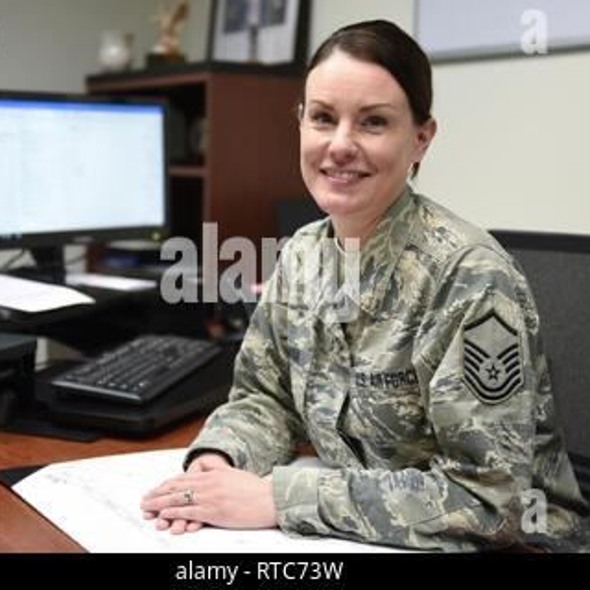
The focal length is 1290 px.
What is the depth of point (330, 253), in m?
2.100
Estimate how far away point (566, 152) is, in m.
2.800
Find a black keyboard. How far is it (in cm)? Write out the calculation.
Location: (137, 369)
Edge pixels: (54, 391), (218, 347)
Size in the image = √((218 − 54)² + (391 − 347)²) = 170 px
Real size ≈ 30.5 cm
Distance from the camera = focal length × real size / size in the image = 1290 × 30.5 / 170 = 231.4 cm
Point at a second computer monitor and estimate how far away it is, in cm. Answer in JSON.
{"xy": [70, 170], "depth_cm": 285.8}
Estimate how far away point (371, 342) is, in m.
1.990
